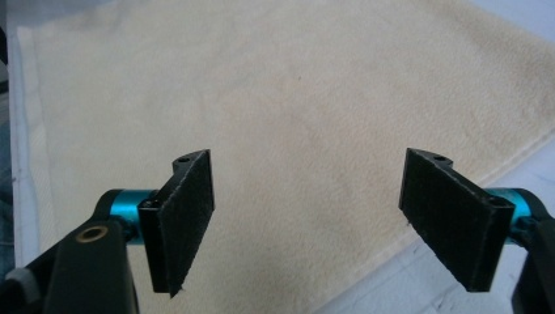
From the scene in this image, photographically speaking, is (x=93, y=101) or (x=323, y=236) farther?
(x=93, y=101)

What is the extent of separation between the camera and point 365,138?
200 mm

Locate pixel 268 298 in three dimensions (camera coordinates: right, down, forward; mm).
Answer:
(-4, 74, 148)

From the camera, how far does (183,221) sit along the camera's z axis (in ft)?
0.261

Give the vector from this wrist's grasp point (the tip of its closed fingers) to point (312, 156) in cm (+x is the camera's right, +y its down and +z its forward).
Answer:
(1.5, -0.7, 8.1)

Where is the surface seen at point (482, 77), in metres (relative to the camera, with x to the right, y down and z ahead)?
(0.164, -0.063, 0.225)

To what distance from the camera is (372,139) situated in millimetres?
199

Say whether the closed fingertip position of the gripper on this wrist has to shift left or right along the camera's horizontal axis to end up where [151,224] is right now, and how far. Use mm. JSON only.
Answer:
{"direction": "left", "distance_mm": 39}

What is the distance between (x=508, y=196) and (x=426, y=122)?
0.143m

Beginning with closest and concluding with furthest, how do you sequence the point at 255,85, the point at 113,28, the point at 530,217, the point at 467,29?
1. the point at 530,217
2. the point at 255,85
3. the point at 467,29
4. the point at 113,28

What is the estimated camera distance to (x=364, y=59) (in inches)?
9.55

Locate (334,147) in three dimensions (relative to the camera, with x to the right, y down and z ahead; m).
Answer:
(0.040, -0.007, 0.197)

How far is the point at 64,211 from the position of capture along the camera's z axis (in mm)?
180

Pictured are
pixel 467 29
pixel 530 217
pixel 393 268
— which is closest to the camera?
pixel 530 217

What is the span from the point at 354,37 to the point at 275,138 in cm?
13.3

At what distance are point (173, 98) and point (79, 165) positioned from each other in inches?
3.26

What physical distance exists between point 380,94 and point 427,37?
0.288 feet

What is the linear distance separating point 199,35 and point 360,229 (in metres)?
0.228

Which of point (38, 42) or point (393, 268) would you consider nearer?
point (393, 268)

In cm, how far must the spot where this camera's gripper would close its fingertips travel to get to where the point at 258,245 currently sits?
7.0

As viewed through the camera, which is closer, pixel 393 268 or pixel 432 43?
pixel 393 268

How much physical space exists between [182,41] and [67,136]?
0.427 ft

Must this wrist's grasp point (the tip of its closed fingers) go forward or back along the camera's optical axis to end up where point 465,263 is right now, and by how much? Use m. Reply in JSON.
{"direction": "back", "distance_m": 0.038}

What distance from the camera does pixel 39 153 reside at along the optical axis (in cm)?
20.7

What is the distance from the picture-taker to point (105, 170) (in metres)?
0.195

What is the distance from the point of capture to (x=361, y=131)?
0.666 feet

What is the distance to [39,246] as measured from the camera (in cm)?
16.8
